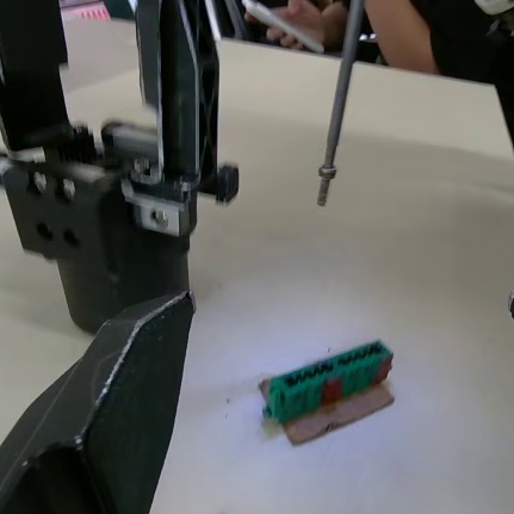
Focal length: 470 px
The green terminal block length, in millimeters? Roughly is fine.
48mm
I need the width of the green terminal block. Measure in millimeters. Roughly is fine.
15mm
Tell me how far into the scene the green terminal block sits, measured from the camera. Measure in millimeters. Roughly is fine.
157mm
